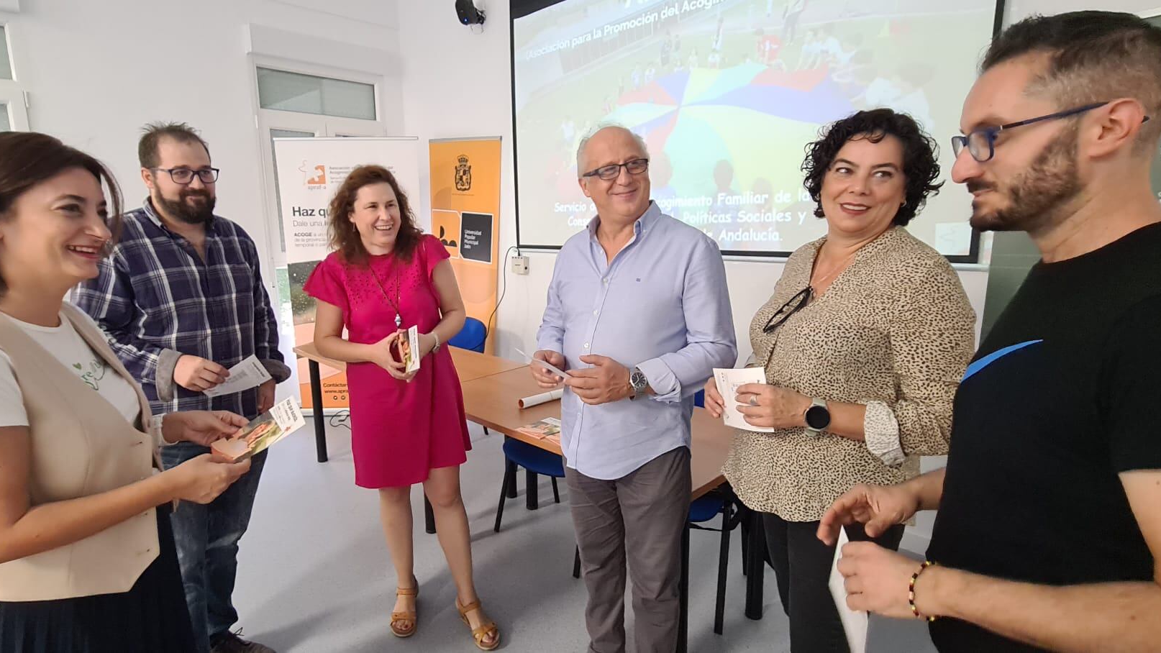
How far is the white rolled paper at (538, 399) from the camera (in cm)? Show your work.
Opposite edges: (518, 405), (563, 391)
Physical size: about 20.7 cm
Apparent size = sqrt((563 - 518)^2 + (405 - 391)^2) = 47 px
Focal length: about 580 px
Distance from the camera = focal length * physical size / apparent size = 580 * 20.7 / 47 = 255.4 cm
